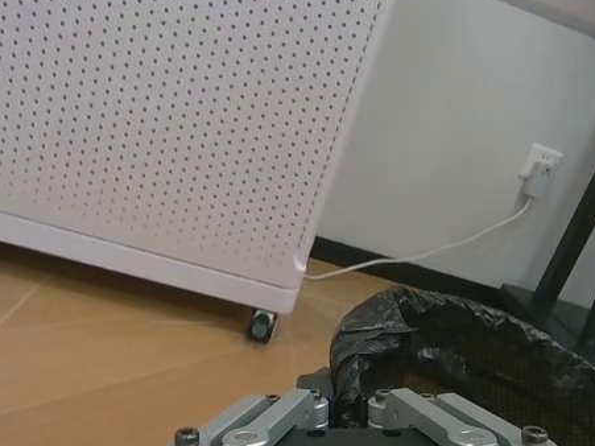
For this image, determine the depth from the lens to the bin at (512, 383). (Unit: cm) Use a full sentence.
Looking through the camera, the bin at (512, 383) is about 26.4 cm away.
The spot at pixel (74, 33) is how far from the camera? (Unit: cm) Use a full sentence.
Measured from the camera, the spot at pixel (74, 33) is 68.3 cm away.
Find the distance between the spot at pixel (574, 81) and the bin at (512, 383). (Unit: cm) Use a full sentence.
The Euclidean distance from the spot at pixel (574, 81) to the bin at (512, 383) measures 115.5 cm.
